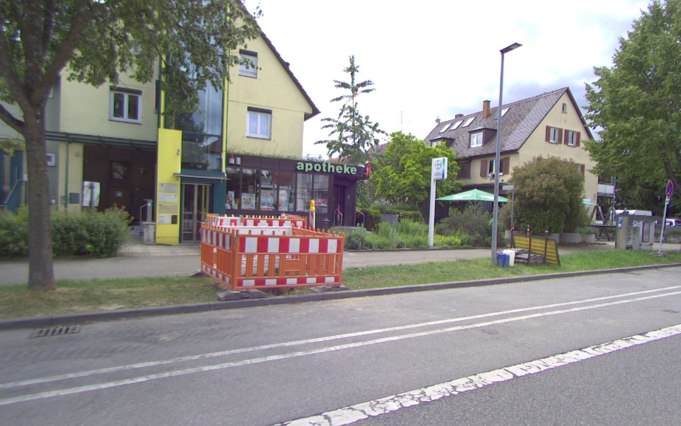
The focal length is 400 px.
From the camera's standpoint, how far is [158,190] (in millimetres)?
13867

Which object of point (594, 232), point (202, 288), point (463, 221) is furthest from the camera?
point (594, 232)

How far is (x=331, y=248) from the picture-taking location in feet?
25.8

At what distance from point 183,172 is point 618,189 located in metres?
50.7

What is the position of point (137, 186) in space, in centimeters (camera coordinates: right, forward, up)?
(-853, 1711, 105)

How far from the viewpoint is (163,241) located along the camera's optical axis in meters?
14.0

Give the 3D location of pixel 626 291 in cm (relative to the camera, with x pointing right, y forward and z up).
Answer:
(619, 858, -164)

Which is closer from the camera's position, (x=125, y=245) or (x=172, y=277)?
(x=172, y=277)

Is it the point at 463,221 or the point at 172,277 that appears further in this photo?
the point at 463,221

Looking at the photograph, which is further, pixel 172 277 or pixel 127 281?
pixel 172 277

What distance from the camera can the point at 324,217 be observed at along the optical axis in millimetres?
16128

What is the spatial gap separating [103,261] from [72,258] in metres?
0.78

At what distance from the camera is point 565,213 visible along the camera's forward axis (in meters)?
21.4

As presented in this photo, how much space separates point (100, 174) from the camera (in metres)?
16.6

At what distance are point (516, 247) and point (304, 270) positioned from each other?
22.3ft

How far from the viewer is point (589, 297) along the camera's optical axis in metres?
7.83

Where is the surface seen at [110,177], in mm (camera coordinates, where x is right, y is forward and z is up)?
(-9418, 16743, 1381)

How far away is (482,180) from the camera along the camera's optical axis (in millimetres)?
30821

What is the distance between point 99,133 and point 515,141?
28.1 m

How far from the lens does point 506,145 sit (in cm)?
3191

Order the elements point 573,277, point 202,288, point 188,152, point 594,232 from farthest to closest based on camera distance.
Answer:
point 594,232 → point 188,152 → point 573,277 → point 202,288

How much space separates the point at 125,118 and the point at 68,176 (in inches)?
124

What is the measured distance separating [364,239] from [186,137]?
26.3 ft
